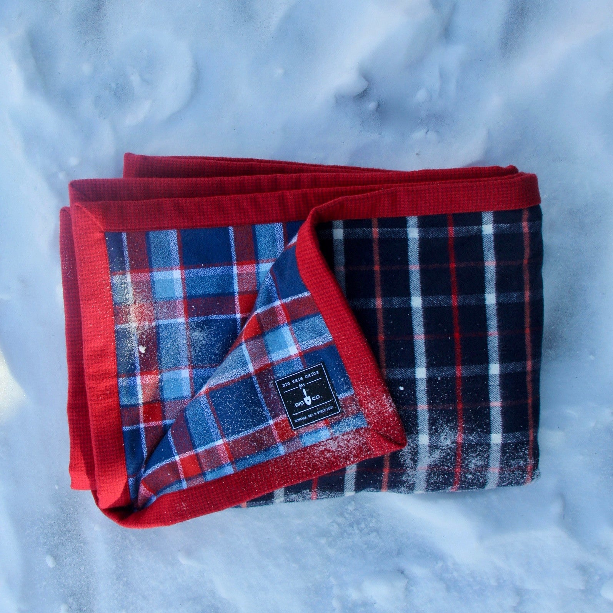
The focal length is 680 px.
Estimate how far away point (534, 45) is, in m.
0.84
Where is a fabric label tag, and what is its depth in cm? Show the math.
Location: (307, 396)
Endpoints: (297, 372), (318, 420)
Size in the image = √((318 − 297)² + (420 − 372)²) = 52 px
Physical size ≈ 5.5 cm
Distance from the camera = focal length × physical size / size in the image = 680 × 5.5 / 52 = 71.9 cm
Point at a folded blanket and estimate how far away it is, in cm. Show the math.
Location: (299, 334)
Endpoints: (67, 348), (542, 315)
Size in the image = √((542 − 67)² + (348 − 315)²) = 476 px
Physical size ≈ 51.1 cm
Distance from the camera = focal length × physical size / size in the image = 680 × 51.1 / 476 = 73.0 cm
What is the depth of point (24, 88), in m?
0.84
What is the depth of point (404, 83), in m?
0.84
